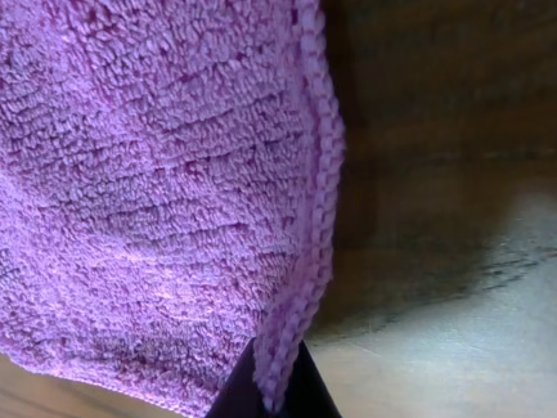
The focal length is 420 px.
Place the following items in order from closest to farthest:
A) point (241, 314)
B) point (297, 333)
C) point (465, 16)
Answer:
point (465, 16), point (297, 333), point (241, 314)

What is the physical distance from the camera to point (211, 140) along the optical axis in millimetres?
77

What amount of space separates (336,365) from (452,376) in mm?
26

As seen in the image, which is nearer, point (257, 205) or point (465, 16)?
point (465, 16)

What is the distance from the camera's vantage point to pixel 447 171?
0.07 m

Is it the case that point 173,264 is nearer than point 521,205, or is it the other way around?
point 521,205

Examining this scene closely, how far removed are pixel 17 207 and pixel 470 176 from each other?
0.362ft

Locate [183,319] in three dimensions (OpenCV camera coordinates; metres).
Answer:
(-0.025, 0.029, 0.107)

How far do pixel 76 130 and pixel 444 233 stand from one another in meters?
0.08

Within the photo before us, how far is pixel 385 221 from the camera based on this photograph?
2.95 inches

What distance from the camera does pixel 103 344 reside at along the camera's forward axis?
0.13 meters

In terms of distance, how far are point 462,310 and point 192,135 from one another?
6.0 cm

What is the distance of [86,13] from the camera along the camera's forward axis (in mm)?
74

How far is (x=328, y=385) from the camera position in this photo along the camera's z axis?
4.14 inches

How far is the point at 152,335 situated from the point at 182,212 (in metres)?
0.05

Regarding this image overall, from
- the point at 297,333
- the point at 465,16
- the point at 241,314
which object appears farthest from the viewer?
the point at 241,314

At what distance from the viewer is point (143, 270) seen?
0.10 meters

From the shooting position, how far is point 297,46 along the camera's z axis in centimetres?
6.3

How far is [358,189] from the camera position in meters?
0.07

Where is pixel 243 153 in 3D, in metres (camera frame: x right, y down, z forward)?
(-0.006, -0.010, 0.076)

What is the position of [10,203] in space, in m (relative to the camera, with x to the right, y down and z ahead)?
(-0.072, -0.001, 0.111)

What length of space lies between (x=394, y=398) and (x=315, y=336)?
2.4cm

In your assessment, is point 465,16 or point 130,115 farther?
point 130,115
